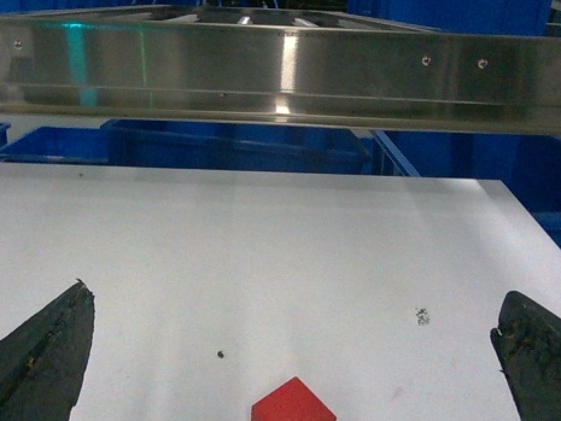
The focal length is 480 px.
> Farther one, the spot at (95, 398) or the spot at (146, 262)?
The spot at (146, 262).
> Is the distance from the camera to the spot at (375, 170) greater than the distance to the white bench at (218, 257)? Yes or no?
Yes.
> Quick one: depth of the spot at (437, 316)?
399mm.
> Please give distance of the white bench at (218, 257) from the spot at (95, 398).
167mm.
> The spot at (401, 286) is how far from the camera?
426mm.
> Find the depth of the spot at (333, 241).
475mm.
